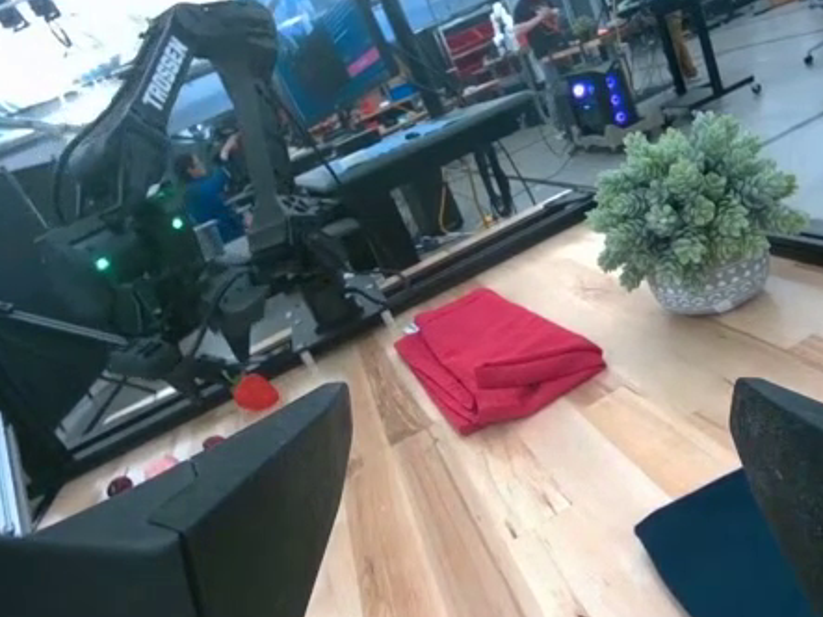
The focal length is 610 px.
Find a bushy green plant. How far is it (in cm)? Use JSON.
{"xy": [688, 214], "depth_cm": 40.1}
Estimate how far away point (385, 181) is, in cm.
116.3
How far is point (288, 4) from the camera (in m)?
1.196
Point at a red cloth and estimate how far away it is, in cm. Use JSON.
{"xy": [547, 359], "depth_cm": 46.4}
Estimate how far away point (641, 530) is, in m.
0.296
